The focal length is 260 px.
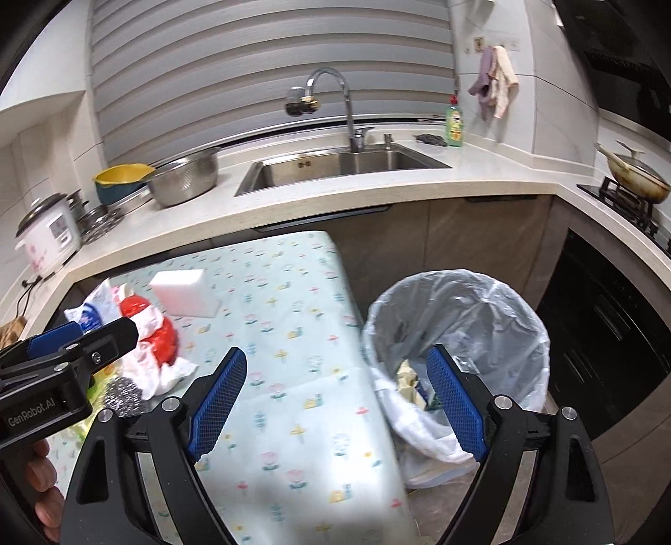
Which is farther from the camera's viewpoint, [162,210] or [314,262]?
[162,210]

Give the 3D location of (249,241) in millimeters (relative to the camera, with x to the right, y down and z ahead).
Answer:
(-183, -84, 518)

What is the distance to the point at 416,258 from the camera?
654 mm

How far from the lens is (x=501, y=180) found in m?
0.537

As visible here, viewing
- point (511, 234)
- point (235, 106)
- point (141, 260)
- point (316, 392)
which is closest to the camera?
point (316, 392)

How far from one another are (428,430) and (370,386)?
76mm

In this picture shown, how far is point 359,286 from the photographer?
67.5 cm

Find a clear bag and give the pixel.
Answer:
(456, 335)

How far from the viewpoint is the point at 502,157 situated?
77.4 centimetres

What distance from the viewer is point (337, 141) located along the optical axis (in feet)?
3.083

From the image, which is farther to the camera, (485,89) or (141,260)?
(485,89)

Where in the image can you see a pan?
(637,176)

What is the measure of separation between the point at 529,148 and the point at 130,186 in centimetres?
143.3

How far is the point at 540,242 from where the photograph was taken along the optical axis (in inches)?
28.13

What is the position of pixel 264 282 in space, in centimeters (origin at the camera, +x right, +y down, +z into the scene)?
(-11.4, 0.1, 39.9)

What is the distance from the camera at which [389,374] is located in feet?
1.449

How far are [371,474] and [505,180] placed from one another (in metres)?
0.701

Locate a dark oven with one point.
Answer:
(607, 327)

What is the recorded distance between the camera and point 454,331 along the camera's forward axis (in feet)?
1.392

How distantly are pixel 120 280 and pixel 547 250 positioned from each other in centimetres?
130.7
